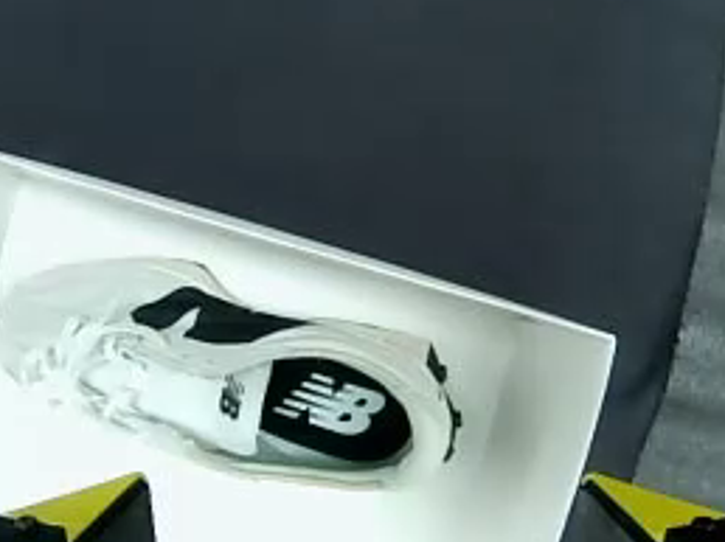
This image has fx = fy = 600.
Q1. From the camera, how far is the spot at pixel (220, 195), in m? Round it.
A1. The spot at pixel (220, 195) has a depth from the camera of 0.38 metres.

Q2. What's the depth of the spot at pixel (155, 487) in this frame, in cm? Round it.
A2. The camera sees the spot at pixel (155, 487) at a depth of 37 centimetres.

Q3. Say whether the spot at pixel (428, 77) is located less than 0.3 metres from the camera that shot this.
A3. no

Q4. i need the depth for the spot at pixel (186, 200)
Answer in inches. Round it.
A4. Relative to the camera, the spot at pixel (186, 200) sits at a depth of 15 inches.

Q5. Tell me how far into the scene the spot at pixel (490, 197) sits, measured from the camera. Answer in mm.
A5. The spot at pixel (490, 197) appears at a camera distance of 381 millimetres.

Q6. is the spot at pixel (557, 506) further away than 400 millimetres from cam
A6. no

